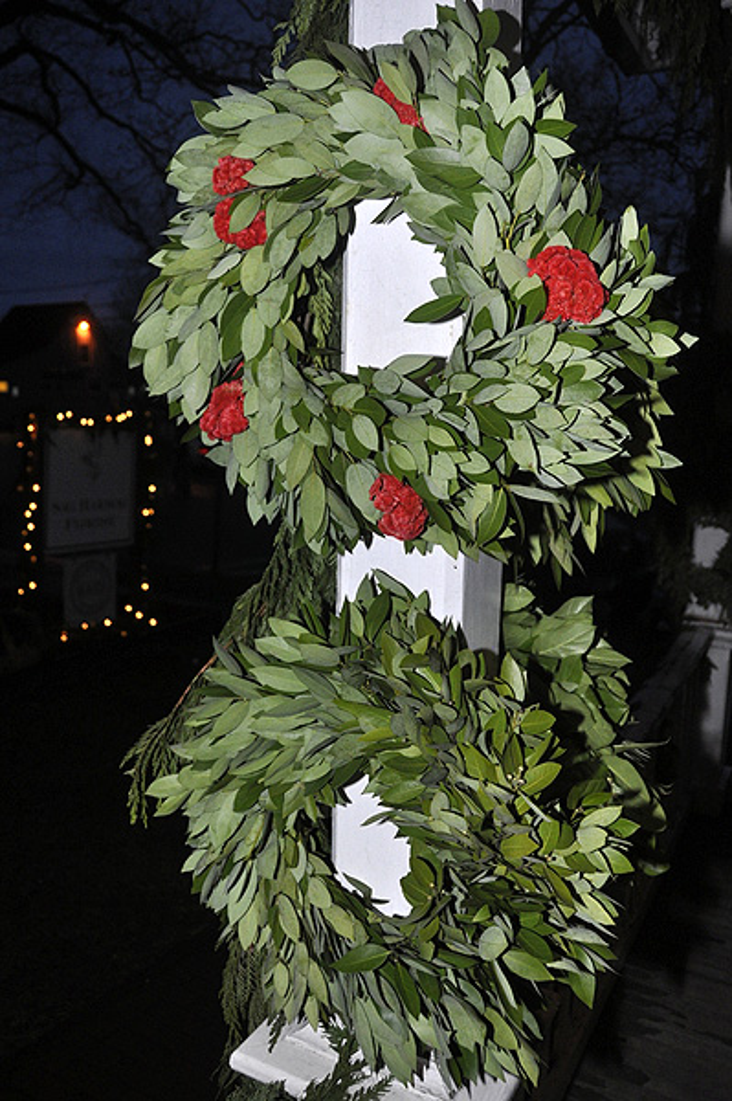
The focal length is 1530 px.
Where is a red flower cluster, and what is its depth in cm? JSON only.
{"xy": [222, 211], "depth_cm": 143.0}
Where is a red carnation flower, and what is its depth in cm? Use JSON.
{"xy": [569, 285], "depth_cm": 132.7}
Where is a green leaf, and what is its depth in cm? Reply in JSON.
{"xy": [312, 505], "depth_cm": 141.7}
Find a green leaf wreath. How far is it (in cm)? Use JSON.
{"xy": [452, 806], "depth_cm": 137.1}
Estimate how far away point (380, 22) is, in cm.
151.8
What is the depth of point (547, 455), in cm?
136.0
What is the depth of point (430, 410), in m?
1.367
